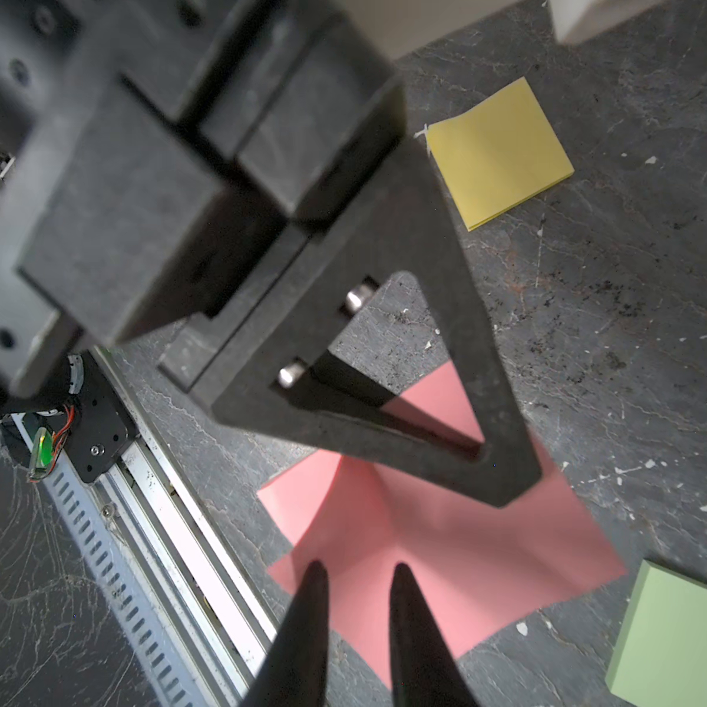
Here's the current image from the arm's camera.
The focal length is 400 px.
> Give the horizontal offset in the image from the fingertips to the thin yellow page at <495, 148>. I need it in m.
0.093 right
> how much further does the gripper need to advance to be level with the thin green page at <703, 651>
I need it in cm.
7.4
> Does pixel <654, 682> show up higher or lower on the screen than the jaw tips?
lower
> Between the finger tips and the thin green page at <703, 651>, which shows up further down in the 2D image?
the thin green page at <703, 651>
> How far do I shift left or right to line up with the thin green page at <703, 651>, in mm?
199 right
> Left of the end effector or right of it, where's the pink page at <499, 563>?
right
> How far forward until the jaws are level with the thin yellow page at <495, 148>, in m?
0.255
